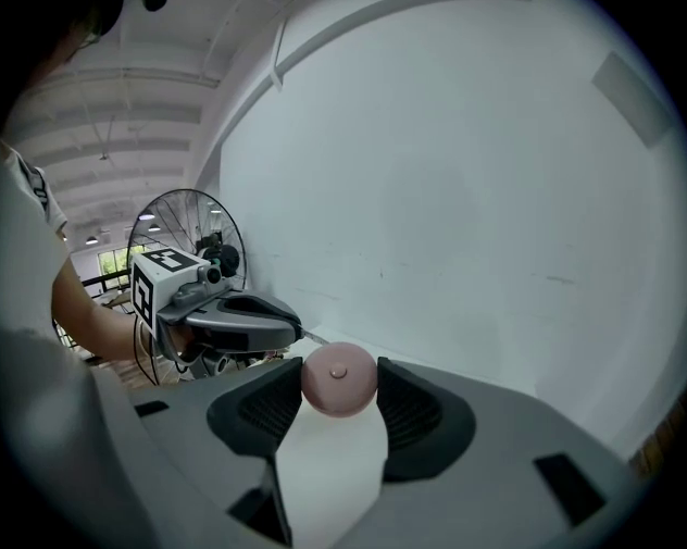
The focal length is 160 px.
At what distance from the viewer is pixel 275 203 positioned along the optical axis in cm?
70.7

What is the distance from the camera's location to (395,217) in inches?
16.40

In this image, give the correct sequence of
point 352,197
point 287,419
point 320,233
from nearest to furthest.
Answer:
point 287,419 < point 352,197 < point 320,233

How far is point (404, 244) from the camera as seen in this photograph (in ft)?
1.36

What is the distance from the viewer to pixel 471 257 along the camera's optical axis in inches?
12.79

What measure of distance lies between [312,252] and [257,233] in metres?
0.46

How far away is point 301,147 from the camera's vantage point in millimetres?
554

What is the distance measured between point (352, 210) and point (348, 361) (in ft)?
1.52

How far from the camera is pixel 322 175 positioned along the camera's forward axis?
0.53m

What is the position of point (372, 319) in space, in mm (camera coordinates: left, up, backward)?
(-94, -145, -518)

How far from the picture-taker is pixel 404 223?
405 mm

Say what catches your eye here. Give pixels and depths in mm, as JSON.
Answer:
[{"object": "tape measure", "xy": [339, 378], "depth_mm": 93}]

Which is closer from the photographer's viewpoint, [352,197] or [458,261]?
[458,261]

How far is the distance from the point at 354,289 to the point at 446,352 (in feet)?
1.10

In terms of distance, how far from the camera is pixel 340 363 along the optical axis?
99 millimetres

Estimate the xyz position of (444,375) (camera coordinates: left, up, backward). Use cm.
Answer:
(-4.7, -4.7, -6.2)

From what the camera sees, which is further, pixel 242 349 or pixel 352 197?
pixel 352 197

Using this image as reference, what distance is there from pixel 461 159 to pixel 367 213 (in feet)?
0.92
